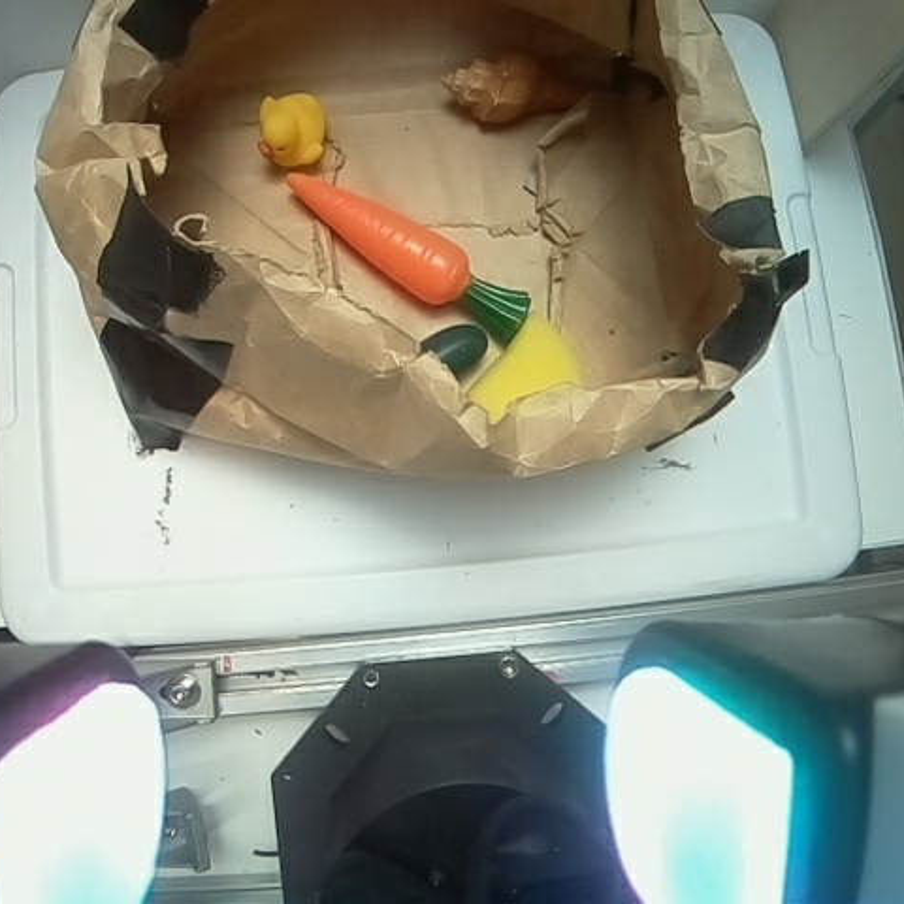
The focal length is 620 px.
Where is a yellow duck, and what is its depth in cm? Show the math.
Pixel: (289, 127)
Edges: (292, 95), (292, 168)
Apparent size = 168 - 95 = 73 px
Real size ≈ 3.3 cm
Distance = focal length * real size / apparent size = 620 * 3.3 / 73 = 28.0 cm
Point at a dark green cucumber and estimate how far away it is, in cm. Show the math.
Pixel: (454, 343)
Edges: (438, 330), (479, 361)
Apparent size = sqrt((479 - 438)^2 + (361 - 330)^2) = 51 px
Real size ≈ 2.3 cm
Distance = focal length * real size / apparent size = 620 * 2.3 / 51 = 28.0 cm
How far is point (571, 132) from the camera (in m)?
0.294
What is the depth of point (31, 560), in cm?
29.2
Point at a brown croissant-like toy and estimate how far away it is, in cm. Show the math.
Pixel: (505, 83)
Edges: (455, 102), (564, 74)
Apparent size = sqrt((564 - 455)^2 + (102 - 74)^2) = 113 px
Real size ≈ 5.2 cm
Distance = focal length * real size / apparent size = 620 * 5.2 / 113 = 28.5 cm
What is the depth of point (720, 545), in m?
0.281
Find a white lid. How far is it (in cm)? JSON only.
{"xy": [415, 548], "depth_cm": 28.5}
